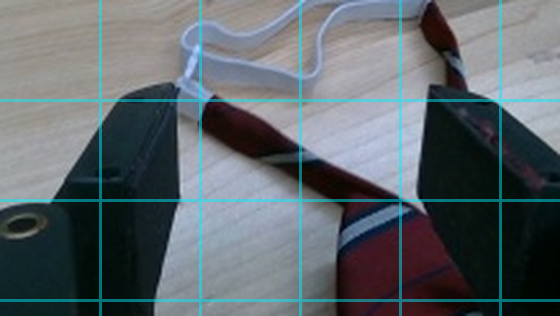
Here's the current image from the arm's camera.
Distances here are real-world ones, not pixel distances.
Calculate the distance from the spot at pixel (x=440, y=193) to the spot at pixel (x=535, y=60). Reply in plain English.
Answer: A straight line from the spot at pixel (x=440, y=193) to the spot at pixel (x=535, y=60) would be 14.1 centimetres long.
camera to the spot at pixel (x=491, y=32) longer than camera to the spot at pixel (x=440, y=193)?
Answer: Yes
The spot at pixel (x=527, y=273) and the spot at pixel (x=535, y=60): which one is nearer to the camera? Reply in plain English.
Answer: The nearer to the camera, of the spot at pixel (x=527, y=273) and the spot at pixel (x=535, y=60), is the spot at pixel (x=527, y=273).
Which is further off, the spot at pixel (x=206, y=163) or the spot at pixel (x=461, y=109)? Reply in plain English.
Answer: From the camera's viewpoint, the farther of the spot at pixel (x=206, y=163) and the spot at pixel (x=461, y=109) is the spot at pixel (x=206, y=163).
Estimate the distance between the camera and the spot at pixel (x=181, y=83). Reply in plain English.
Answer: The camera is separated from the spot at pixel (x=181, y=83) by 18.1 centimetres.
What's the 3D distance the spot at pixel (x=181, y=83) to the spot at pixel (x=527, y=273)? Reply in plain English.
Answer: The direct distance between the spot at pixel (x=181, y=83) and the spot at pixel (x=527, y=273) works out to 13.0 centimetres.
